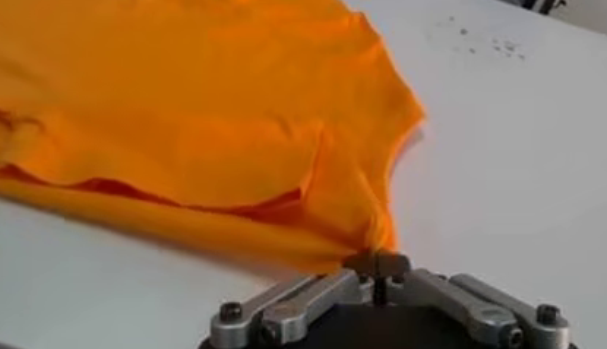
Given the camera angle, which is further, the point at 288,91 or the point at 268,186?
the point at 288,91

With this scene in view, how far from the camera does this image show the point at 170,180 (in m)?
0.279

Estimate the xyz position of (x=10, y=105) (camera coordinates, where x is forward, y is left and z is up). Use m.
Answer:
(0.294, 0.170, 0.041)

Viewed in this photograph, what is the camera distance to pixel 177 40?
0.383m

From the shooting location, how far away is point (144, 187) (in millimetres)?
269

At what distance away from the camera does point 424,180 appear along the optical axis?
1.055 ft

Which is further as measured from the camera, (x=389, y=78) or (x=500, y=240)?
(x=389, y=78)

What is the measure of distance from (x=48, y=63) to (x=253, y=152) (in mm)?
154

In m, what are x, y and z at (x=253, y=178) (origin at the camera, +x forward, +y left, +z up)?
(0.284, 0.028, -0.002)

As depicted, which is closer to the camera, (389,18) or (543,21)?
(389,18)

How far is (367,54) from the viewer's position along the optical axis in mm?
407

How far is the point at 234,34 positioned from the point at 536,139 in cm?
27.1

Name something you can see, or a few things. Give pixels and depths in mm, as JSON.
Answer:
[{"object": "shirt", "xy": [139, 81], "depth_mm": 337}]

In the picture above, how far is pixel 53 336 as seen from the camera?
20.8 cm

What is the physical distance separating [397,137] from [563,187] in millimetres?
136

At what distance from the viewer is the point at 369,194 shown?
27.7cm

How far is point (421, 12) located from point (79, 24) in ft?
1.161

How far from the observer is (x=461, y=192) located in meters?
0.320
